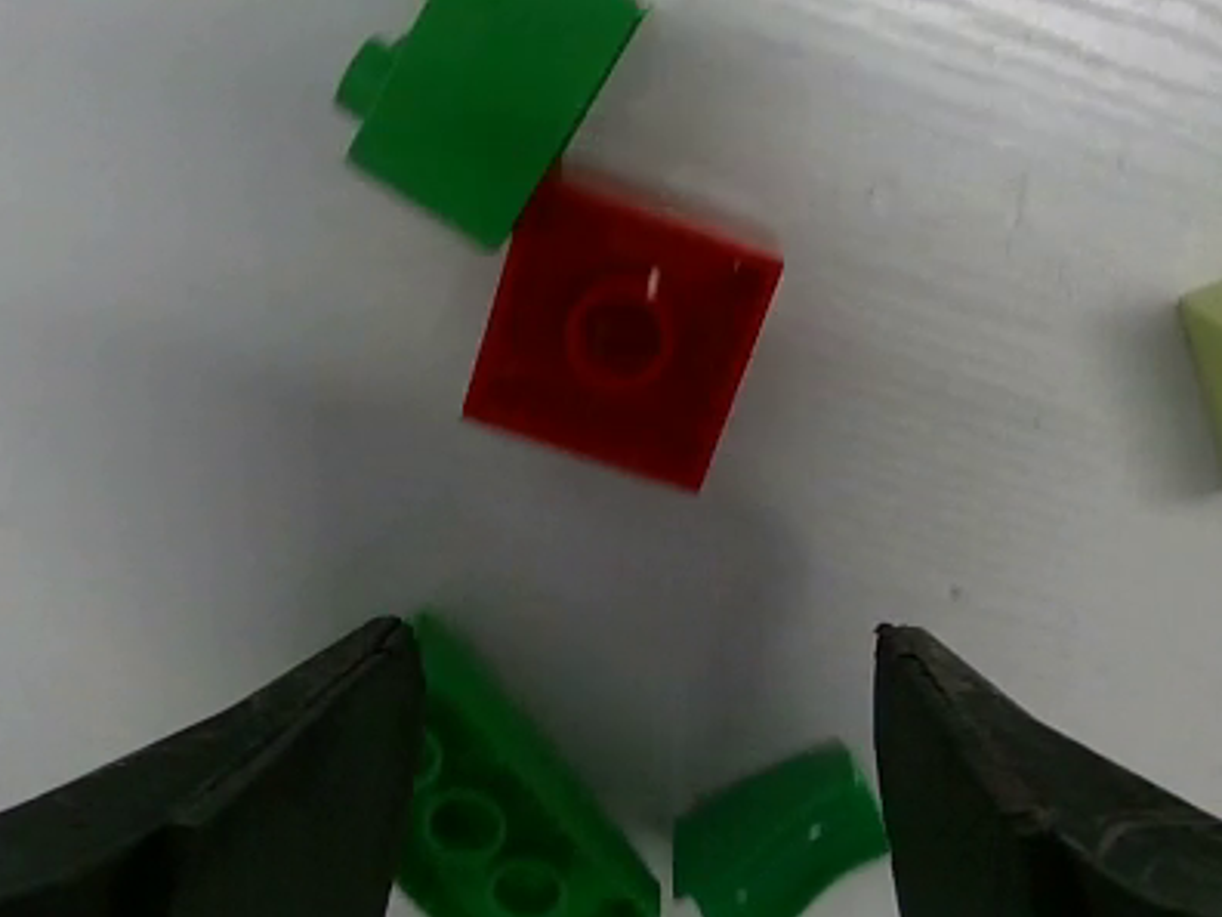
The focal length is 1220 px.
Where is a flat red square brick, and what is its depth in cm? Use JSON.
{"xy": [627, 331], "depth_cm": 14.9}
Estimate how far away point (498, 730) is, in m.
0.186
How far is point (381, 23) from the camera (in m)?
0.154
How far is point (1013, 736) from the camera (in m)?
0.103
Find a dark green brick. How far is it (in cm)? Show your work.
Pixel: (489, 69)
Endpoints: (410, 27), (580, 128)
Apparent size = √((580 - 410)² + (128 - 27)²) = 198 px
Physical size ≈ 2.0 cm
Depth = focal length · physical size / apparent size = 1220 · 2.0 / 198 = 12.3 cm
